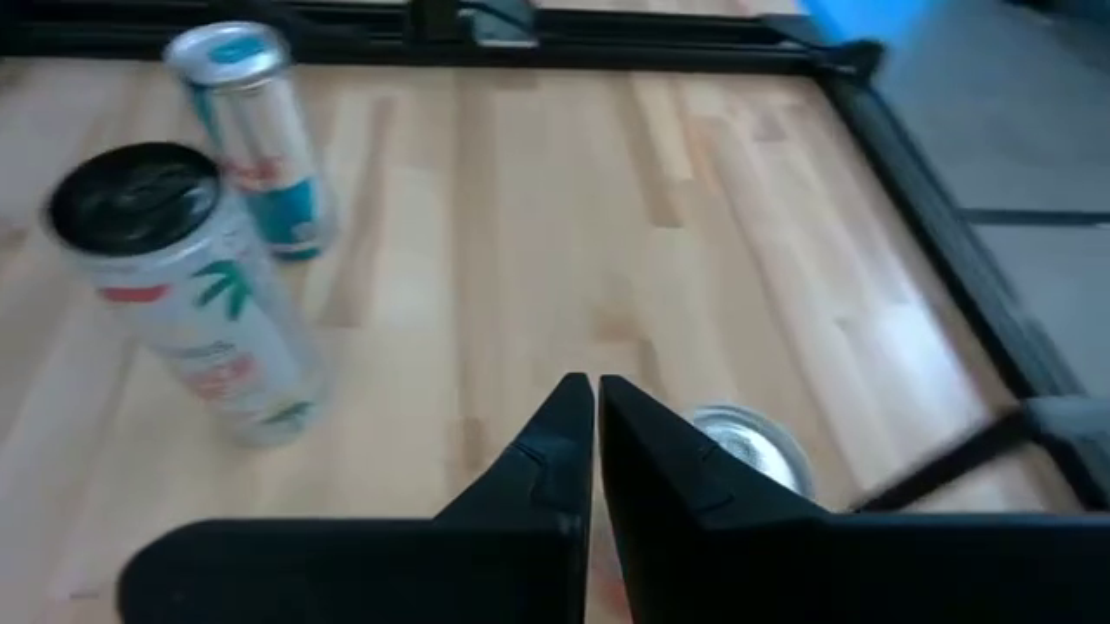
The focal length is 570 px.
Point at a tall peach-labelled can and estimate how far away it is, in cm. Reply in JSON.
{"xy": [148, 224], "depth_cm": 18.5}
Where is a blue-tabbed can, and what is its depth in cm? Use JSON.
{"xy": [229, 54], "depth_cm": 27.5}
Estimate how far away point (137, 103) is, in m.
0.45
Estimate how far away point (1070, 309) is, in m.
1.53
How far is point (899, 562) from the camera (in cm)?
3.5
